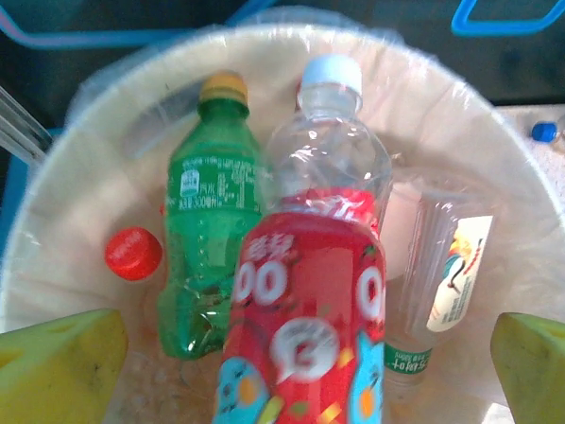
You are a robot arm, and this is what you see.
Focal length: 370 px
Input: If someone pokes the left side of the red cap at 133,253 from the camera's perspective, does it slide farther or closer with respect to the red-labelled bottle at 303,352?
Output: closer
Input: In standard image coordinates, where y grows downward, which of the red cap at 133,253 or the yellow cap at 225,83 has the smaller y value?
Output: the yellow cap
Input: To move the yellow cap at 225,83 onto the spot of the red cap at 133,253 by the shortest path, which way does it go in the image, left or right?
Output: left
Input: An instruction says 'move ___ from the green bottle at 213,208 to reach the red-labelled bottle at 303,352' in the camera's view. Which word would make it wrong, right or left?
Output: left
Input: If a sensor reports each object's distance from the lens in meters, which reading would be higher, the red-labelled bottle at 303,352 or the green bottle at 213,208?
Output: the green bottle
